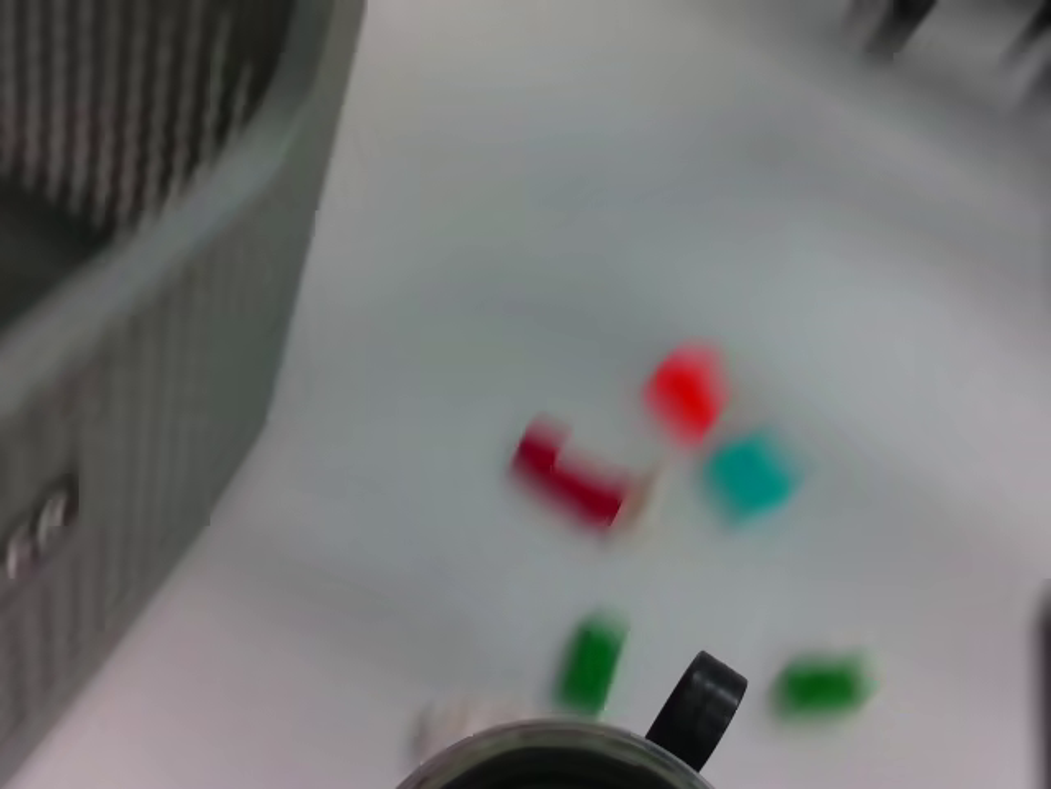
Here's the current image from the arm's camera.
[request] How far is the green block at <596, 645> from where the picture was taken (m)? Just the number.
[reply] 0.343
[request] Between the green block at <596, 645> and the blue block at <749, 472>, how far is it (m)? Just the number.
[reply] 0.121
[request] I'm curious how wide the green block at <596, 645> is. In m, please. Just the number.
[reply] 0.017
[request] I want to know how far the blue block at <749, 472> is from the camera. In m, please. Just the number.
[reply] 0.425
